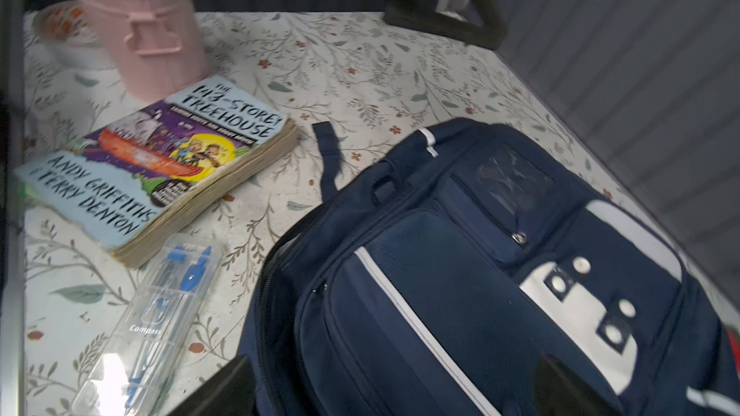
If the robot picked up the bag at pixel (466, 267) and carried it over to the book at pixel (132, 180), would it move up or down in the image? up
Should the gripper move right or left so that it ends up closer to the bag at pixel (466, 267)? right
Would going 12 inches forward leave the gripper's fingertips short of the bag at pixel (466, 267)? Answer yes or no. No
Which horizontal direction does the book take toward the bag at pixel (466, 267) in this image, right or left? right
